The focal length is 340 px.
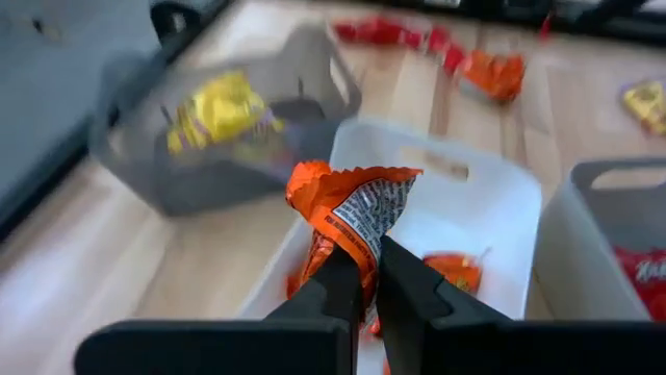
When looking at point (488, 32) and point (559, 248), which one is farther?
point (488, 32)

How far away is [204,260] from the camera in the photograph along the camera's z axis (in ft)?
0.872

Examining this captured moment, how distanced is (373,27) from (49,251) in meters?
0.414

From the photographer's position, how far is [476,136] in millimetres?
349

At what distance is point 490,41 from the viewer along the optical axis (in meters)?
0.456

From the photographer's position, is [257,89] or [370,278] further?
[257,89]

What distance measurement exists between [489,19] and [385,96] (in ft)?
0.774

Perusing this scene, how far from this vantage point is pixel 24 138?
1537 millimetres

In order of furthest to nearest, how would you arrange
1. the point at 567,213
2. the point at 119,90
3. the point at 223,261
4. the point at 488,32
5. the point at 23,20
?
the point at 23,20 → the point at 488,32 → the point at 119,90 → the point at 223,261 → the point at 567,213

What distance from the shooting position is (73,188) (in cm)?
30.6

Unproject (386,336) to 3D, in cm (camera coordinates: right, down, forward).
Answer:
(1.2, 3.6, 8.3)

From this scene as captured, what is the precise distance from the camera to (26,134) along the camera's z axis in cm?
155.0

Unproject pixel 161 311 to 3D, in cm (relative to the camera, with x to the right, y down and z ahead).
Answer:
(-12.6, 8.8, 24.2)

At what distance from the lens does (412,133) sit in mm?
237

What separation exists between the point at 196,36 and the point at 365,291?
1.533 ft

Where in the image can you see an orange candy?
(352, 203)

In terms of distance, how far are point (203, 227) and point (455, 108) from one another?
28.8 cm

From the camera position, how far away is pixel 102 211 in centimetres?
29.2
